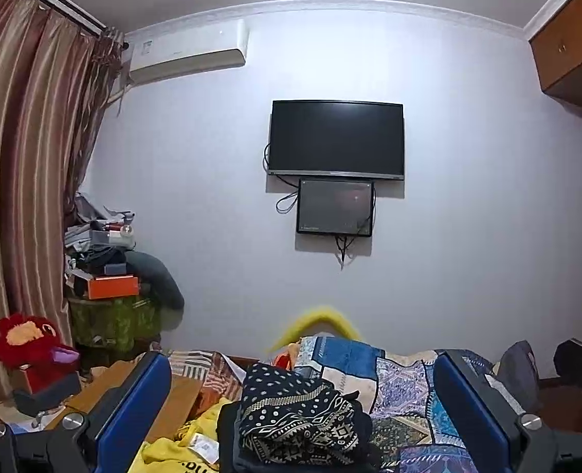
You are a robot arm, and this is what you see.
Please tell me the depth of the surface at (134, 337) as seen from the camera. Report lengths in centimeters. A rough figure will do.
~146 centimeters

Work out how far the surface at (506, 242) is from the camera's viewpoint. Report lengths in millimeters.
~1498 millimeters

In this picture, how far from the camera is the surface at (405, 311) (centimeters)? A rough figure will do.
~160 centimeters

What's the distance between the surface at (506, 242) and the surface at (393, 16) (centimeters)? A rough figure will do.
~152 centimeters

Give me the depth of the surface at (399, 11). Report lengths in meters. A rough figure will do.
~1.52 meters

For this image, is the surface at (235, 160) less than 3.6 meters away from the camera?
yes

